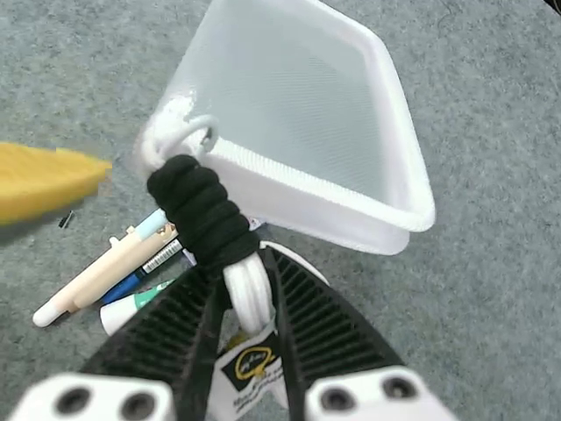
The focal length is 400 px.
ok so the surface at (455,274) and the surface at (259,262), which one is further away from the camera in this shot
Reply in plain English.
The surface at (455,274) is further.
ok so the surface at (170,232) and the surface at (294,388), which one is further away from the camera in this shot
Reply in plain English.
The surface at (170,232) is further.
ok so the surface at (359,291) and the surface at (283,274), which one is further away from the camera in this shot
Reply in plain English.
The surface at (359,291) is further.
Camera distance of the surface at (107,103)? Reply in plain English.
27.2 cm from the camera.
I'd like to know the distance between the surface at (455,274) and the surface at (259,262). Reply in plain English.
That's roughly 23.9 cm.
